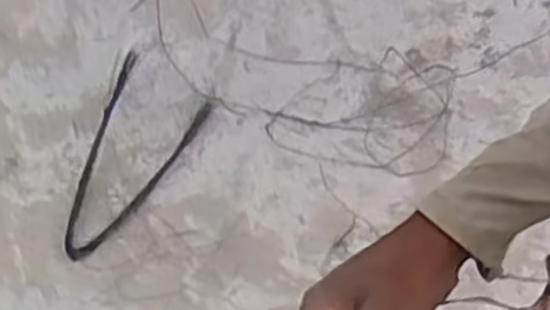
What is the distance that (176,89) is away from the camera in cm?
176.7

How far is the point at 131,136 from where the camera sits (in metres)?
1.720

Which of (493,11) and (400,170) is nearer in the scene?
(400,170)

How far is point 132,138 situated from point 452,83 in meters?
0.691

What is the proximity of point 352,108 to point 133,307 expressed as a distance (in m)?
0.612

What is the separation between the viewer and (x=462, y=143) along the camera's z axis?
1696mm

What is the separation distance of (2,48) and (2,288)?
559mm

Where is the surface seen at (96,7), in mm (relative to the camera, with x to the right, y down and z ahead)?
(-409, -337, 1903)

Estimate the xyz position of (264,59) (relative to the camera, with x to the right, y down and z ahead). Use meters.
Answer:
(-0.023, -0.212, 1.818)

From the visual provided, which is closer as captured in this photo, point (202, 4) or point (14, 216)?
point (14, 216)

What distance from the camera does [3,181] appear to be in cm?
174.0

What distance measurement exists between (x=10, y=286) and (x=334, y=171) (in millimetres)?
678

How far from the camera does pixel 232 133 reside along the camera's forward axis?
1.729 m

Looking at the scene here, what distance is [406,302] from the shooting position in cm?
48.4

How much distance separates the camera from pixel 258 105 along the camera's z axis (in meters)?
1.755

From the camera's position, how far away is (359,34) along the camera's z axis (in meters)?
1.832

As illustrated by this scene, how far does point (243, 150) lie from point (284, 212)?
164 millimetres

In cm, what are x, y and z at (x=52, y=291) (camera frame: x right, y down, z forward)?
(-42.9, 26.3, 158.9)

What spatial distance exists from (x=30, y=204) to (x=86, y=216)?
0.117m

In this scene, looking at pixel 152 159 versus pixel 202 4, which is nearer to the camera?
pixel 152 159

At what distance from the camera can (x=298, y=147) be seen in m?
1.711
